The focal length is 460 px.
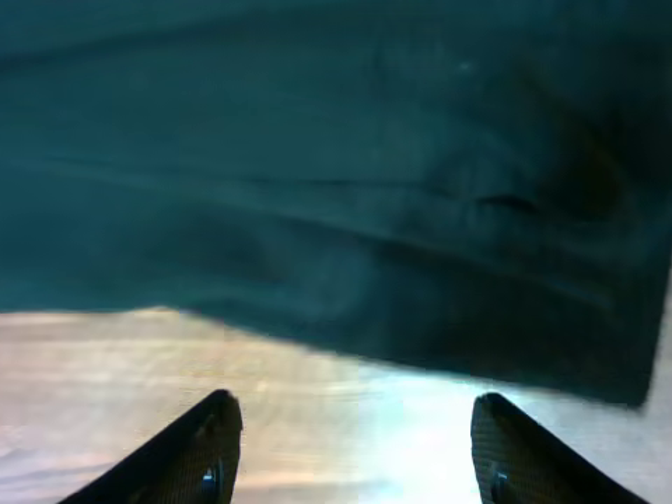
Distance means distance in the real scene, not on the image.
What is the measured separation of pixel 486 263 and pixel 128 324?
7.01 inches

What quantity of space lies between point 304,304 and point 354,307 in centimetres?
2.3

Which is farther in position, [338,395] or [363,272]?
[338,395]

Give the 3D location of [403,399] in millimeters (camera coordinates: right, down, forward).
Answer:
(29, 62, 190)

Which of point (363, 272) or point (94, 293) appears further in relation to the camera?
point (94, 293)

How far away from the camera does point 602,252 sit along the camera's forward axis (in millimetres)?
141

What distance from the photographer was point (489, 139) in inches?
5.56

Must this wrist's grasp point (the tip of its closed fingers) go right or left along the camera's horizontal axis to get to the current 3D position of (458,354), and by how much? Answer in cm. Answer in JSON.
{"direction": "right", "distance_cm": 4.3}

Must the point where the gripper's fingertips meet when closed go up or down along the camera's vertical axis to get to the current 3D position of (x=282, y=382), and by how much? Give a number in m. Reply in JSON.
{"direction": "down", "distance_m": 0.026}

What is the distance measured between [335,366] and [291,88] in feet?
0.372

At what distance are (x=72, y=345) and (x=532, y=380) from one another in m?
0.237

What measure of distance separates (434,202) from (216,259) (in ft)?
0.320

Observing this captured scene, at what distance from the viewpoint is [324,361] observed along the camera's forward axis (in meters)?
0.197

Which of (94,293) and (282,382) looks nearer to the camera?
(282,382)

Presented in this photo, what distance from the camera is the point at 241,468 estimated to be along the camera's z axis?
0.241m

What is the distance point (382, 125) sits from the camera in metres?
0.153

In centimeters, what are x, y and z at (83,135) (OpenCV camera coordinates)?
(-11.1, -5.1, 20.3)

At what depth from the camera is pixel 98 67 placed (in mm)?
186

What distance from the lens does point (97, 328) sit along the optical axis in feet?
0.797

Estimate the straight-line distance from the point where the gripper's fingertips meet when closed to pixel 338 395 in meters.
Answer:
0.110

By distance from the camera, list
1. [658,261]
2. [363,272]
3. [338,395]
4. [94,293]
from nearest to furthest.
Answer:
[658,261]
[363,272]
[338,395]
[94,293]

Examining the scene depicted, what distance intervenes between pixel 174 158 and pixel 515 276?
0.141m

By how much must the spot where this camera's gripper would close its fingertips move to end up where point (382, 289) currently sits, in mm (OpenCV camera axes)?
(14, -20, 79)

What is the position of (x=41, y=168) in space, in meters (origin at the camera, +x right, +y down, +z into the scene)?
(-0.139, -0.039, 0.218)

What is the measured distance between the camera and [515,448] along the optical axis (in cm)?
7.0

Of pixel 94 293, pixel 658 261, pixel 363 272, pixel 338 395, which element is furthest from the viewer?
pixel 94 293

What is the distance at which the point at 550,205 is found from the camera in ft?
0.462
